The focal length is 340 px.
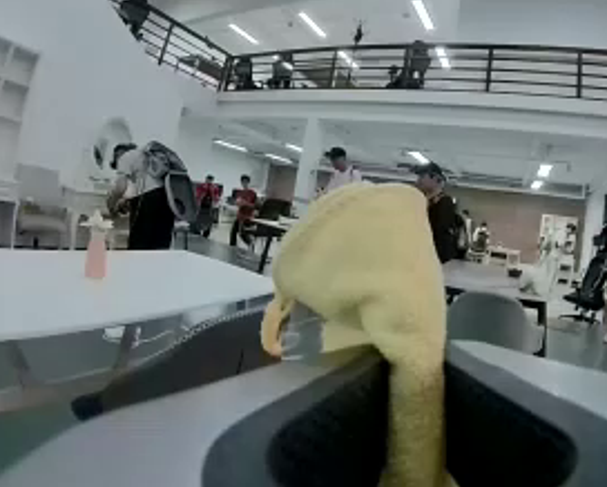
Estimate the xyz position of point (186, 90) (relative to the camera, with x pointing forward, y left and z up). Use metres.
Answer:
(6.425, 2.439, 2.891)

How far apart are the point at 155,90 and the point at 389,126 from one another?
354.2cm

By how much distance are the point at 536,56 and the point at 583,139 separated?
1.453 m

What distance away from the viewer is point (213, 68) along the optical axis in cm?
700.0

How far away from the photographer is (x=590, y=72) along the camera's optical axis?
314.5 centimetres

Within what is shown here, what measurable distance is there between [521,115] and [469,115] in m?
0.733

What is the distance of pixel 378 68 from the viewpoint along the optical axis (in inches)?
209.52

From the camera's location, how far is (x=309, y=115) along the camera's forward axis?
18.163 feet

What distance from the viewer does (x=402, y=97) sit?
4.504 metres

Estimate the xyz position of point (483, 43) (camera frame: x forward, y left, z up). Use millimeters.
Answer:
(4176, -2690, 3151)

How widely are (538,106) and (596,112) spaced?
2.603 feet

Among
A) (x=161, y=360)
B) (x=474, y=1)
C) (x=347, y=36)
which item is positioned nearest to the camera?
(x=161, y=360)

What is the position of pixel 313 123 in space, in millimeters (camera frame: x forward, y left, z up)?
(5503, -108, 1982)

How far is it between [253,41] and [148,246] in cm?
889.0

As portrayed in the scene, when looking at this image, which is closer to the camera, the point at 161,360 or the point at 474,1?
the point at 161,360

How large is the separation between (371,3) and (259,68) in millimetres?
2887

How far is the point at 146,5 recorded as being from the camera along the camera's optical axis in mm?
5168

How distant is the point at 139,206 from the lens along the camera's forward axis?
3079 millimetres

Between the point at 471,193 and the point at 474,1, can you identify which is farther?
the point at 471,193

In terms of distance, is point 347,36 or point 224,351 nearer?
point 224,351

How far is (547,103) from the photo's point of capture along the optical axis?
3335 millimetres

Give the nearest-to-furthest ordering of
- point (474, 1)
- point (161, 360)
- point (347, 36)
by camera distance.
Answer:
point (161, 360)
point (474, 1)
point (347, 36)

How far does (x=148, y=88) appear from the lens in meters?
4.209
